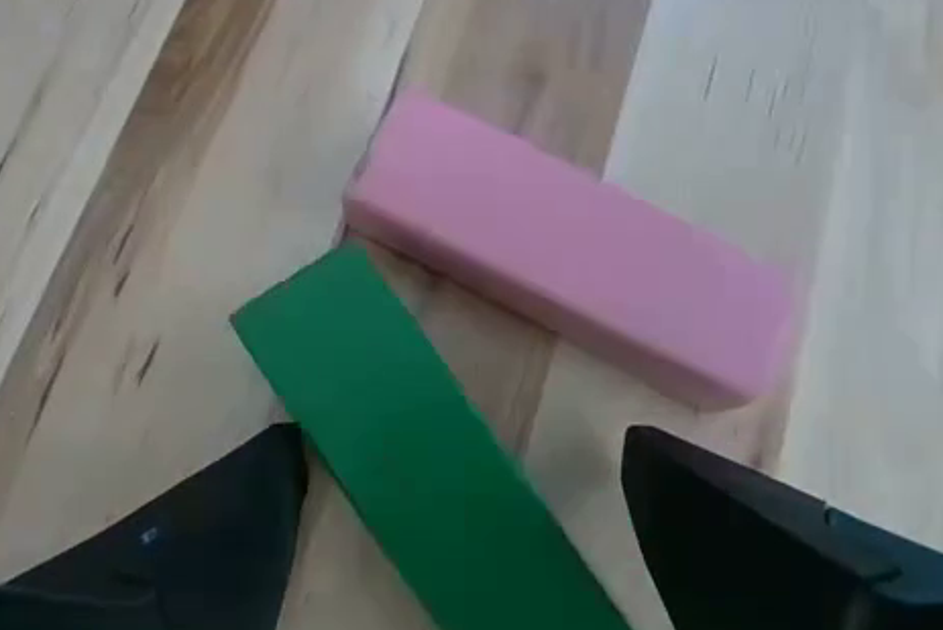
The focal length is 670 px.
- Treating the image as a 2D array with row 0 at the bottom, is the pink block at <573, 268> in a higher-numbered row than the green block at <430, 471>?
- Yes.
- For a viewer looking at a mirror reflection of this photo, which item sits on the right-hand side, the green block at <430, 471> or the pink block at <573, 268>?
- The green block.
- Suppose a gust pushed the green block at <430, 471> leftward in the camera's view. Would that bring it nearer to the pink block at <573, 268> side to side?
- No.
